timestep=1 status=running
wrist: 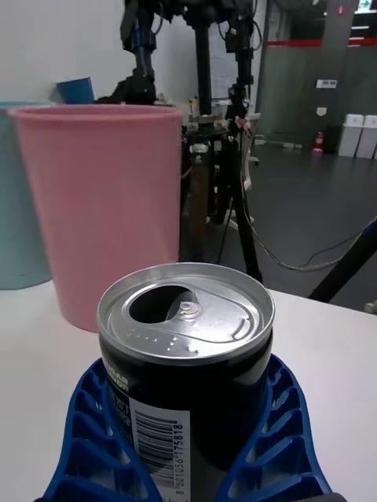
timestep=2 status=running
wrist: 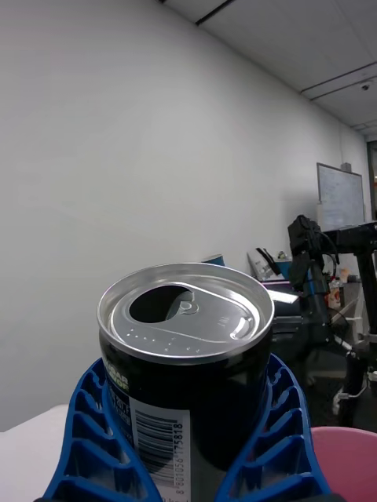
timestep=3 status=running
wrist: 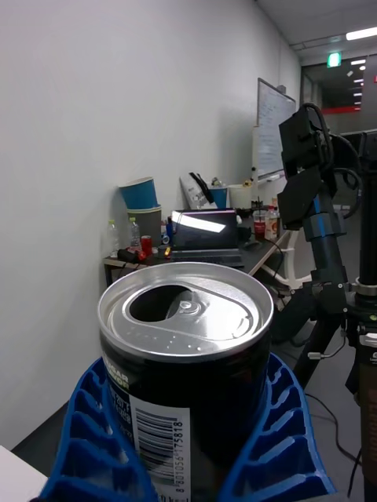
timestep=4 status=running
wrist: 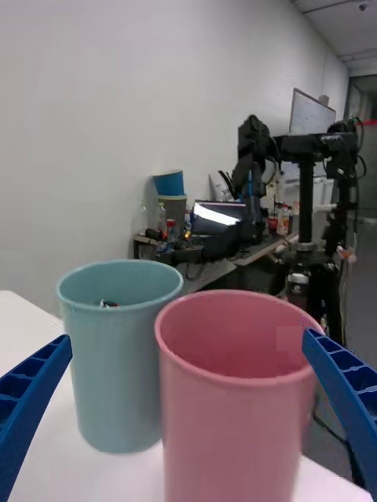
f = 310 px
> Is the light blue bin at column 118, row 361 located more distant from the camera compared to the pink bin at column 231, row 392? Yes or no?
Yes
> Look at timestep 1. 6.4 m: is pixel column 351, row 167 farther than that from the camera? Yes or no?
No
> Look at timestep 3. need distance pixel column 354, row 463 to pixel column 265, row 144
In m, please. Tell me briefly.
About 2.7 m.
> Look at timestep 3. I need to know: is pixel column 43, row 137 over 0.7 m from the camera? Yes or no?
Yes
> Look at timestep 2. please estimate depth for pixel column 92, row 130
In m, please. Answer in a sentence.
The camera is 1.6 m from pixel column 92, row 130.
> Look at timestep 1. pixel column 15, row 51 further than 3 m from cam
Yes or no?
No
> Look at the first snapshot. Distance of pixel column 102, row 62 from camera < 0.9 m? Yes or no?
No
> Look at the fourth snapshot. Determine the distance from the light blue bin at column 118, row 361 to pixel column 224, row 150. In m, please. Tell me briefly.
Roughly 2.5 m.
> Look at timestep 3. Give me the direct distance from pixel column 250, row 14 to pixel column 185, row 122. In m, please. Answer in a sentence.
It comes to 1.9 m.
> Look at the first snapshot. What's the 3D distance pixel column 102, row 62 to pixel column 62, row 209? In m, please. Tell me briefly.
Close to 2.2 m.
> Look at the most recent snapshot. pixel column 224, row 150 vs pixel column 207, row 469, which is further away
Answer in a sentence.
That would be pixel column 224, row 150.
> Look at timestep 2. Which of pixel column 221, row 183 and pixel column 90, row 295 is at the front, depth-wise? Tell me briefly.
Closer: pixel column 90, row 295
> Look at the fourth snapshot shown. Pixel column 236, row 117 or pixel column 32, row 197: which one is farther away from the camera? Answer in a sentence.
Pixel column 236, row 117 is the more distant one.
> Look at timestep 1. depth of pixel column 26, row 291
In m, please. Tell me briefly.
0.4 m or so.
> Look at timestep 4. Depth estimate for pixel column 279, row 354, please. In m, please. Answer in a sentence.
I'd estimate 0.3 m.
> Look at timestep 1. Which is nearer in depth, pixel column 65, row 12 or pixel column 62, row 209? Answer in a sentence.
Pixel column 62, row 209 is in front.
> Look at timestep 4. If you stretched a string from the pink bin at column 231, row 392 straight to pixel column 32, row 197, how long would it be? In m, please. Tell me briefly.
Roughly 1.4 m.
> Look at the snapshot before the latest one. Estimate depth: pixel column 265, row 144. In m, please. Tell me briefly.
3.1 m or so.
